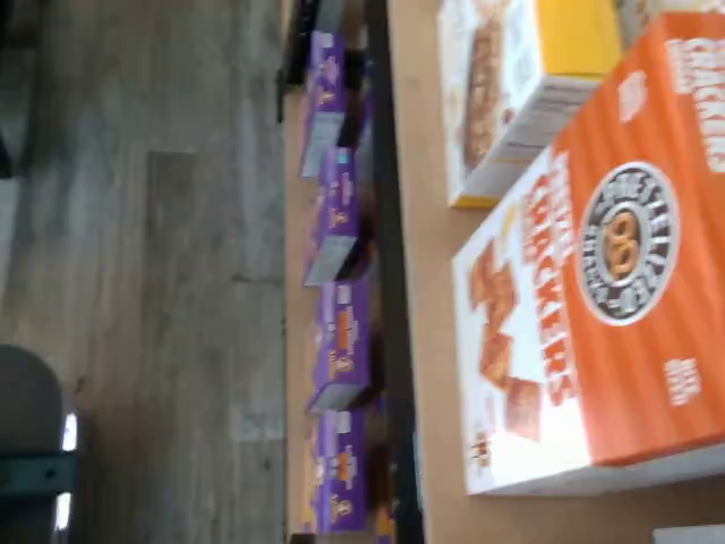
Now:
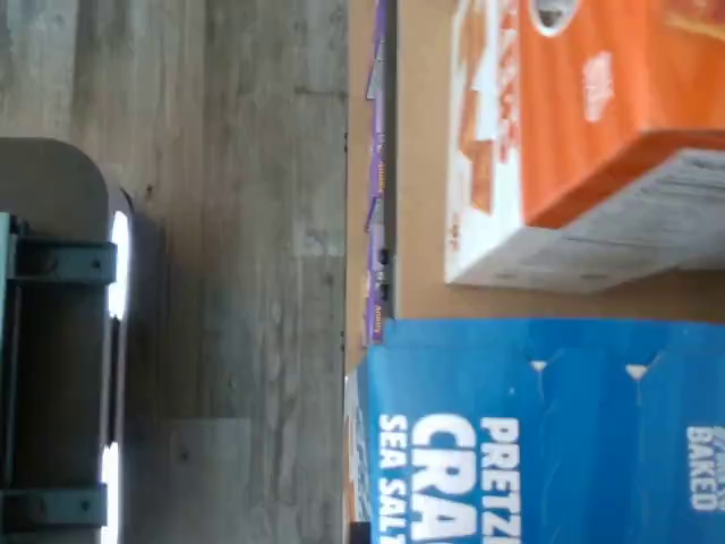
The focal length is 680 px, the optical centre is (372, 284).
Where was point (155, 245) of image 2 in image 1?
[85, 439]
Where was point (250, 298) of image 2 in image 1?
[186, 490]
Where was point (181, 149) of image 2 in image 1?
[117, 338]
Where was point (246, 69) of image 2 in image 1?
[184, 261]
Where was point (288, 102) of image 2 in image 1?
[225, 291]
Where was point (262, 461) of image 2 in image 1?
out of view
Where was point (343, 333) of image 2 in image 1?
[284, 523]
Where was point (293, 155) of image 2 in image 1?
[231, 341]
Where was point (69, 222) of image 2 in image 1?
[21, 427]
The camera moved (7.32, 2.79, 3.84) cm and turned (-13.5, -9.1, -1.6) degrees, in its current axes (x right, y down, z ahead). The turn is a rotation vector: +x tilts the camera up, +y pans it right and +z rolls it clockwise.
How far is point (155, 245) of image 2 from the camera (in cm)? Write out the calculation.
In image 1: (85, 439)
Lens distortion: small
Corrected for the turn = (85, 439) rotated by (13.5, 9.1, 1.6) degrees = (209, 266)
Parallax in x = 209 - 155 = 54 px
Pixels from centre = 209 - 372 = -163 px
Depth = (focal length · move right - pixels from centre · move ahead) / parallax = (680 · 7.32 - (-163) · 3.84) / 54 = (4977.6 - (-625.92)) / 54 = 5603.52 / 54 = 103.8 cm
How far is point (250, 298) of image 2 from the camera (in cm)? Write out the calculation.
In image 1: (186, 490)
Lens distortion: small
Corrected for the turn = (186, 490) rotated by (13.5, 9.1, 1.6) degrees = (301, 317)
Parallax in x = 301 - 250 = 51 px
Pixels from centre = 301 - 372 = -71 px
Depth = (focal length · move right - pixels from centre · move ahead) / parallax = (680 · 7.32 - (-71) · 3.84) / 51 = (4977.6 - (-272.64)) / 51 = 5250.24 / 51 = 102.9 cm
